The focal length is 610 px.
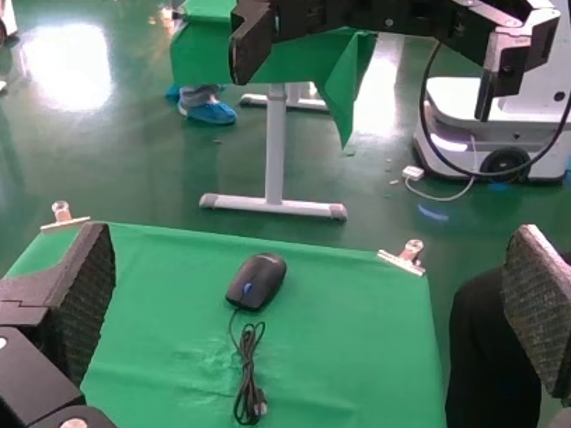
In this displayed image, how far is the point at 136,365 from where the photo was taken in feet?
2.383

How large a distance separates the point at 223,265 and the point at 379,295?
0.744 feet

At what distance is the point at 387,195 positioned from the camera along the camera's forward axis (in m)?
2.008

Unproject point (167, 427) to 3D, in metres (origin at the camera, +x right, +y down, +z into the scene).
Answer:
(-0.129, 0.232, 0.661)

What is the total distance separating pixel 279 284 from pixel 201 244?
0.482 feet

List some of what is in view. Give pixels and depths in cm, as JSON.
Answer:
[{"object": "mouse", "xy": [257, 279], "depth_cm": 83.2}]

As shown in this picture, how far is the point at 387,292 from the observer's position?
873 mm

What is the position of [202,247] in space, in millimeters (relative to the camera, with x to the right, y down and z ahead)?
(-126, 51, 920)

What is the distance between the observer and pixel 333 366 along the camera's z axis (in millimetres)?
751

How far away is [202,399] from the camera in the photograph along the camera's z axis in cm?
69.5

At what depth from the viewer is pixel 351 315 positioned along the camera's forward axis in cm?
83.1

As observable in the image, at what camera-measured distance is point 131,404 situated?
2.229 ft

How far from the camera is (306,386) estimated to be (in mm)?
723
